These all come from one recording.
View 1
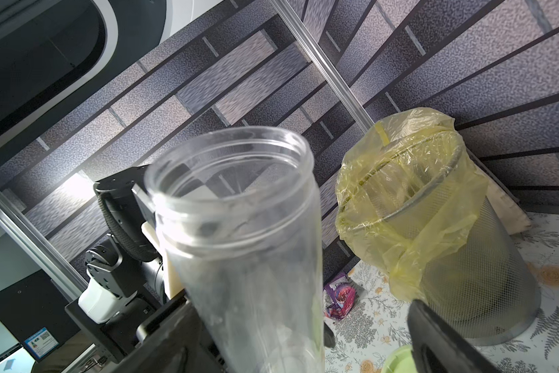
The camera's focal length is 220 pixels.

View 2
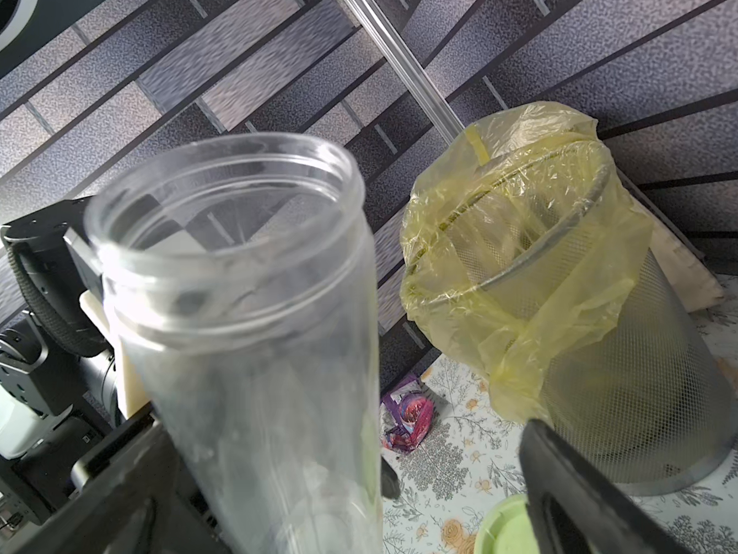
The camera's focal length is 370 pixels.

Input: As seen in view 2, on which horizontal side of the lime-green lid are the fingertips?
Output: left
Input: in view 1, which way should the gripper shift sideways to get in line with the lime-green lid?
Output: right
